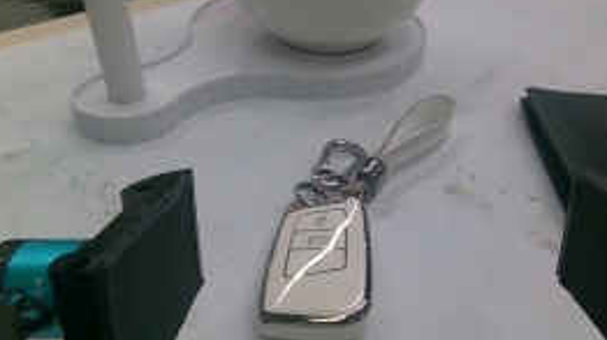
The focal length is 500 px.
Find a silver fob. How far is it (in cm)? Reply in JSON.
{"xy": [316, 283], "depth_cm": 18.1}
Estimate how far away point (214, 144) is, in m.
0.266
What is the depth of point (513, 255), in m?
0.218
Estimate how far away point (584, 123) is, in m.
0.276
